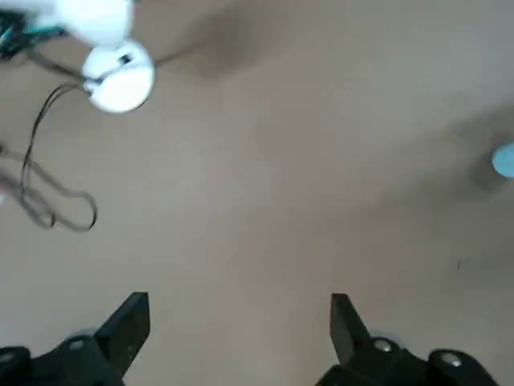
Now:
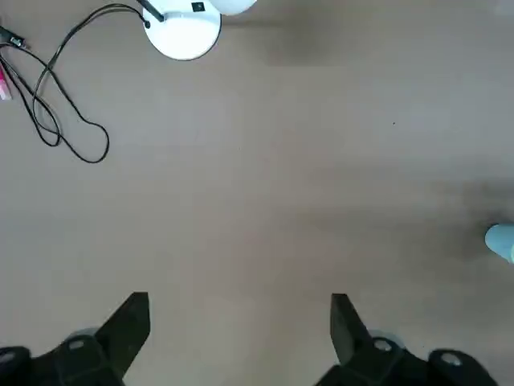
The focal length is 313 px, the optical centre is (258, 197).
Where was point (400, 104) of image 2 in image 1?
[344, 69]
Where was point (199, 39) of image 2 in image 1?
[138, 86]
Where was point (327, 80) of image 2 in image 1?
[265, 75]
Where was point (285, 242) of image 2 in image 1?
[286, 242]
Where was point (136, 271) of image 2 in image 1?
[157, 318]
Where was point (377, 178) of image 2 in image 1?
[351, 147]
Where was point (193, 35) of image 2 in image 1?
[132, 85]
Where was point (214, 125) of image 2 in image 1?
[178, 156]
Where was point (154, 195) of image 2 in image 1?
[148, 240]
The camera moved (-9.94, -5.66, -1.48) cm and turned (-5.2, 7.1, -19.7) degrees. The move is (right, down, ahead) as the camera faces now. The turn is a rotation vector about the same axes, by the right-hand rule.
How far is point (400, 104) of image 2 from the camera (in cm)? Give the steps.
In image 1: (344, 69)
Lens distortion: small
Without the rotation = (344, 69) rotated by (5.2, -7.1, 19.7) degrees = (349, 71)
Shift in x = 349 − 400 = -51 px
Pixels from centre = 349 − 258 = 91 px
Depth = (focal length × move right − pixels from centre × move ahead) ÷ shift = (313 × (-9.94) − 91 × (-1.48)) ÷ (-51) = (-3111.22 − (-134.68)) ÷ (-51) = -2976.54 ÷ (-51) = 58.4 cm
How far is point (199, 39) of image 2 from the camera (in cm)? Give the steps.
In image 1: (138, 86)
Lens distortion: small
Without the rotation = (138, 86) rotated by (5.2, -7.1, 19.7) degrees = (140, 2)
Shift in x = 140 − 199 = -59 px
Pixels from centre = 140 − 258 = -118 px
Depth = (focal length × move right − pixels from centre × move ahead) ÷ shift = (313 × (-9.94) − (-118) × (-1.48)) ÷ (-59) = (-3111.22 − 174.64) ÷ (-59) = -3285.86 ÷ (-59) = 55.7 cm
